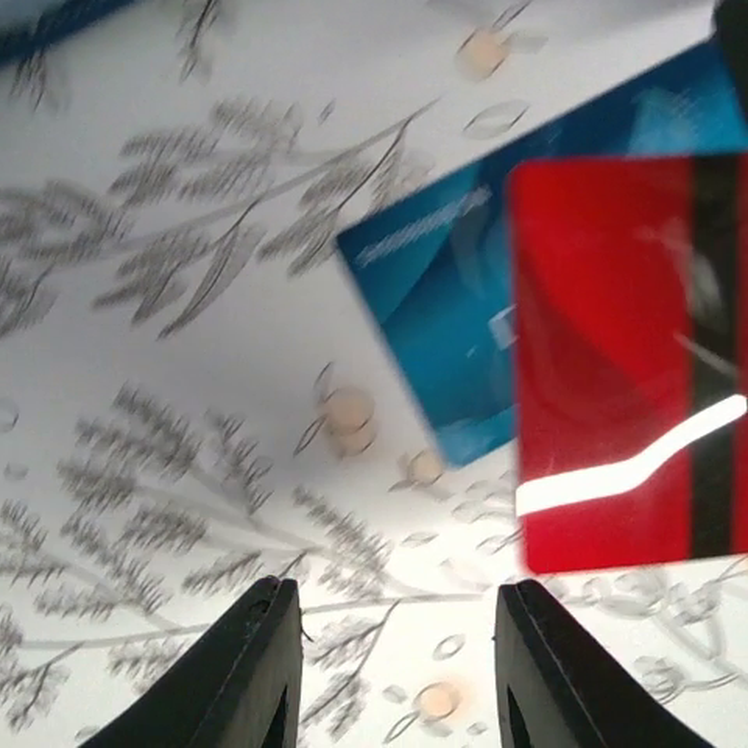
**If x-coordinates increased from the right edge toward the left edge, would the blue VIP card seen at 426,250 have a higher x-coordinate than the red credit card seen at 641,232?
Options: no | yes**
yes

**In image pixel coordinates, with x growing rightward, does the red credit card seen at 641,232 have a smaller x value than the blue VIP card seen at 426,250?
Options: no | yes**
no

